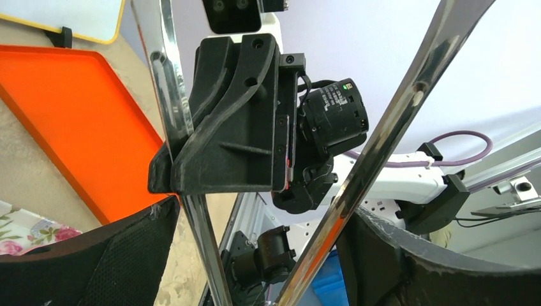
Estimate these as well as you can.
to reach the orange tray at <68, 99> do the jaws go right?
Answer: No
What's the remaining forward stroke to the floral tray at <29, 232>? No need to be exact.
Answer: 5 cm
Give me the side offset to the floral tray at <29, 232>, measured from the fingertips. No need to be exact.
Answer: 26 cm to the left
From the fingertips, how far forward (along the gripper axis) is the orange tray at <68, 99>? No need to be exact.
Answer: 26 cm
